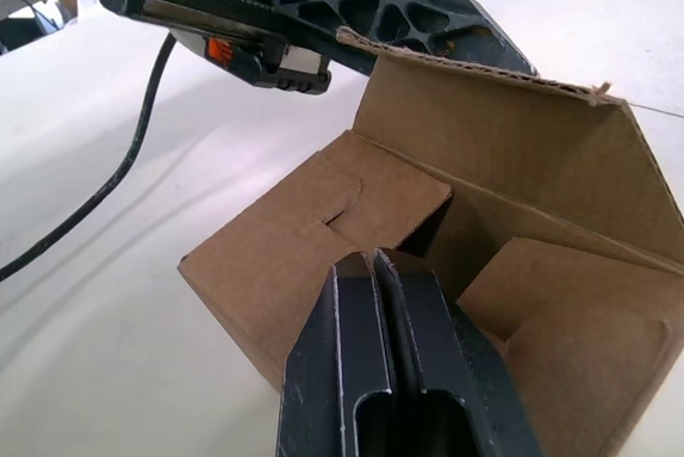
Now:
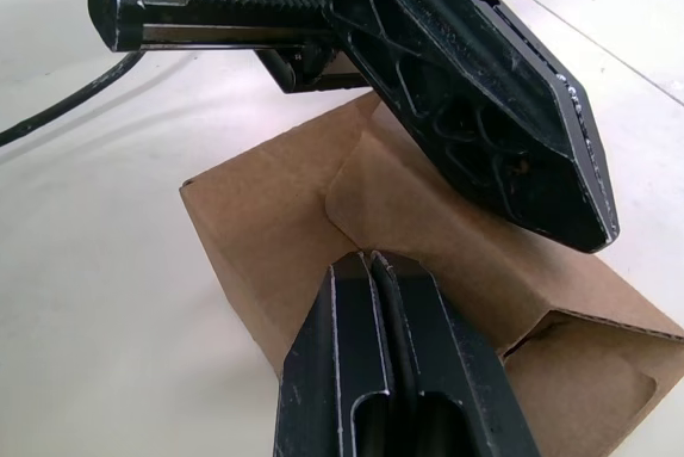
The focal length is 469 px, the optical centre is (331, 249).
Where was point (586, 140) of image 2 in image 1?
moved
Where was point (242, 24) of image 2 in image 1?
moved
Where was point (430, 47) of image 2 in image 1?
moved
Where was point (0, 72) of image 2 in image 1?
[16, 222]
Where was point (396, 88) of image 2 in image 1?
moved
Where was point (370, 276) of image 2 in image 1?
on the gripper
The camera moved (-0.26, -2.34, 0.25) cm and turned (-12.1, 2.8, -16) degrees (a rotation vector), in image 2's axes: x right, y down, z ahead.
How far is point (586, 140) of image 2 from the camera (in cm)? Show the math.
Match in image 1: it moved, so can't triangulate
Depth ≈ 8.4 cm
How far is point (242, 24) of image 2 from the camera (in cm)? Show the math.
Match in image 1: it moved, so can't triangulate
Depth ≈ 9.6 cm
